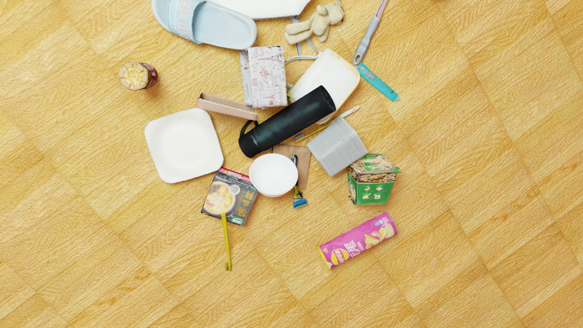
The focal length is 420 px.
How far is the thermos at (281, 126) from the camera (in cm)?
99.1
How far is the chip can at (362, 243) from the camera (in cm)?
112.3
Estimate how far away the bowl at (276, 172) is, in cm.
103.1
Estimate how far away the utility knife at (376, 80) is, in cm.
106.9
